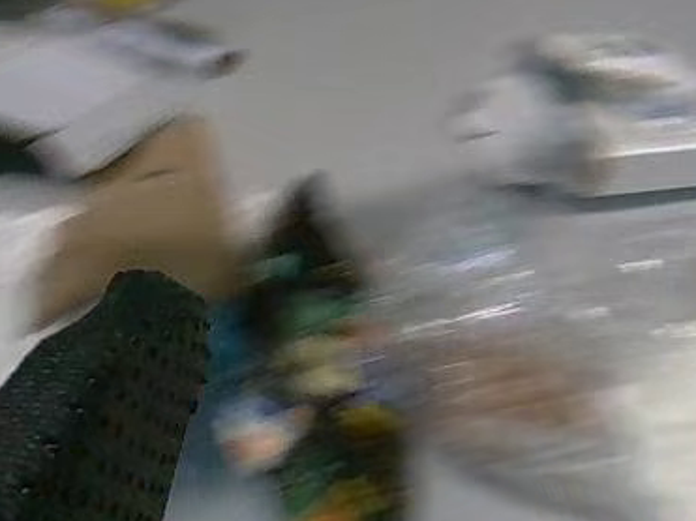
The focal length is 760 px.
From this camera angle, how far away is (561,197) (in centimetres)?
28.8

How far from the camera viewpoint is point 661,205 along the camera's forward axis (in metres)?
0.282

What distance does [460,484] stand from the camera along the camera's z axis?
0.623 ft

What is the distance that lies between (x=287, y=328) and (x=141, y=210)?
10.2 centimetres

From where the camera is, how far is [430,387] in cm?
20.2

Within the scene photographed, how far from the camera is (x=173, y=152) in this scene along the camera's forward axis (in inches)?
12.65

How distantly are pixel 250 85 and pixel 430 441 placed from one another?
0.761ft

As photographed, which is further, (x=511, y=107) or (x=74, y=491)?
(x=511, y=107)

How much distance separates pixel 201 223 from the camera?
27.8 cm

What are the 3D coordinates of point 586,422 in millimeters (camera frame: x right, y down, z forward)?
(56, 38, 176)

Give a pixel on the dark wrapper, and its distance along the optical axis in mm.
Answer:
(314, 445), 181 mm

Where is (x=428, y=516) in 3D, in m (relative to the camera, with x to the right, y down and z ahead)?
(0.020, 0.062, 0.184)

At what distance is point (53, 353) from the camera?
80 millimetres

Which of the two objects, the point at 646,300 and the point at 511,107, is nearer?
the point at 646,300

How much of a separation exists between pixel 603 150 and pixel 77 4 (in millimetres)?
332

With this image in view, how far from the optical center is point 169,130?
336 mm

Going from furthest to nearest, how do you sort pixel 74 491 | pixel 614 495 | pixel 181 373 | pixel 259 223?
pixel 259 223, pixel 614 495, pixel 181 373, pixel 74 491

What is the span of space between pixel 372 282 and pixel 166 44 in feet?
0.685
